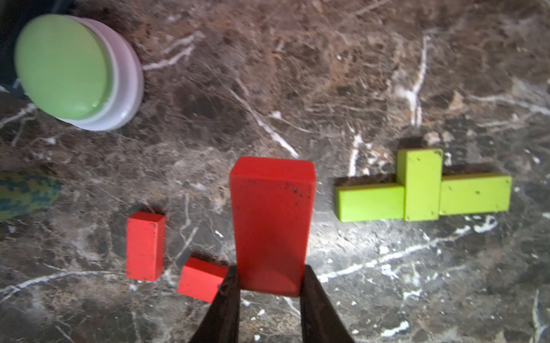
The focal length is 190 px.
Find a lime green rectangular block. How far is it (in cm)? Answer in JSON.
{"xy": [419, 162], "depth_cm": 16.6}
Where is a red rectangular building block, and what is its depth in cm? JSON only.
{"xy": [203, 275], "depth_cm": 18.9}
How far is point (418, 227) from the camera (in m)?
0.191
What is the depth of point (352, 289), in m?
0.203
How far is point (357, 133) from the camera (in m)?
0.178
